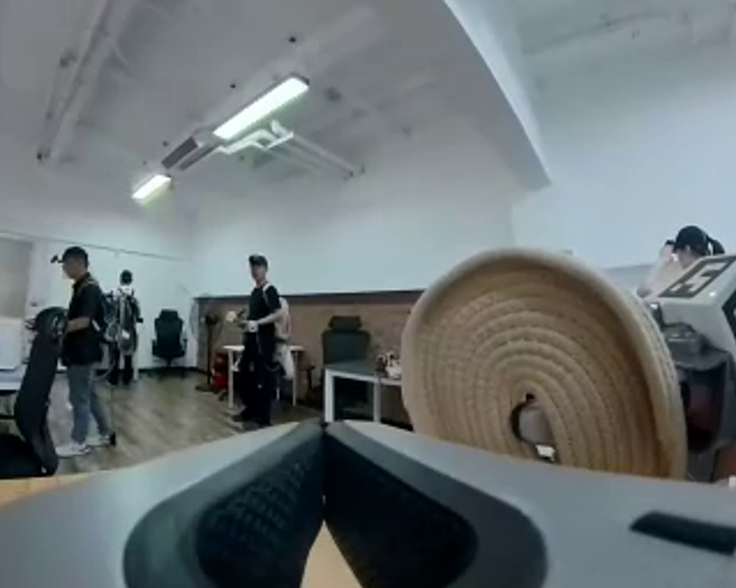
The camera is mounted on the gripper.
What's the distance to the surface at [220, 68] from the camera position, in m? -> 2.63
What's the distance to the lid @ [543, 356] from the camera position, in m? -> 0.18
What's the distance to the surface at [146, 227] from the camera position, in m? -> 5.25
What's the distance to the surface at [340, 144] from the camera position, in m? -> 3.79
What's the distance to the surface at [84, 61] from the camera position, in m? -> 2.10
